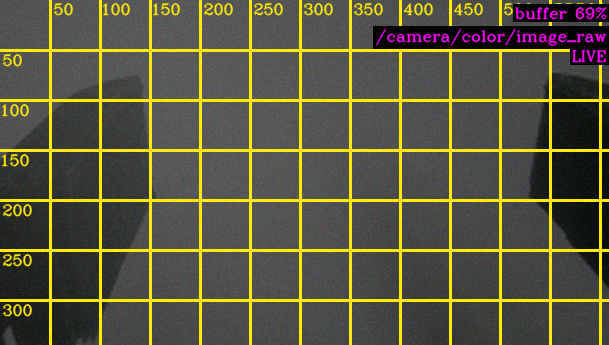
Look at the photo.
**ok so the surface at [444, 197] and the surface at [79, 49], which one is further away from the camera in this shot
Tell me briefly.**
Farther: the surface at [79, 49]

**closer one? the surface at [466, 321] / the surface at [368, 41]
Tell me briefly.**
The surface at [466, 321] is nearer the lens.

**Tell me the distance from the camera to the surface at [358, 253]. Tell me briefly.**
Depth: 163 millimeters.

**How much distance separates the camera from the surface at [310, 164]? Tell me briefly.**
Its depth is about 179 millimeters.

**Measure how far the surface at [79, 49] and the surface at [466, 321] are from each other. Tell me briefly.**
181 millimeters or so.

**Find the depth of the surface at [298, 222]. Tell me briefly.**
I'd estimate 171 millimeters.

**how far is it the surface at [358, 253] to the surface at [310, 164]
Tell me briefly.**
That's roughly 34 millimeters.

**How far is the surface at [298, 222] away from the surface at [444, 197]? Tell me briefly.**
Just about 45 millimeters.

